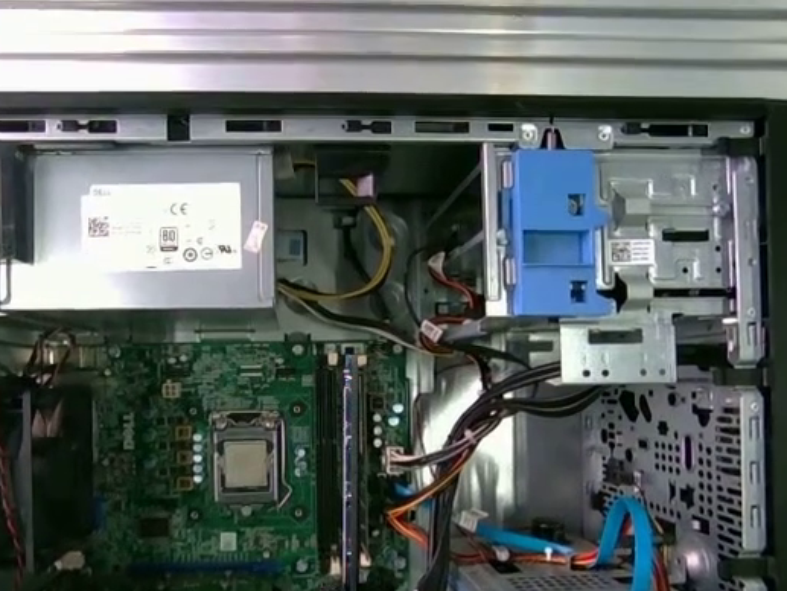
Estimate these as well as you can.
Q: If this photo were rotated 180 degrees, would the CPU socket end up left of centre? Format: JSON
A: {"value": "no"}
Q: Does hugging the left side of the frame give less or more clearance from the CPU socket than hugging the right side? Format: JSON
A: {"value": "less"}
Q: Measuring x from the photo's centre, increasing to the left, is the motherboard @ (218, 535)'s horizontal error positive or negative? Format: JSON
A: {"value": "positive"}
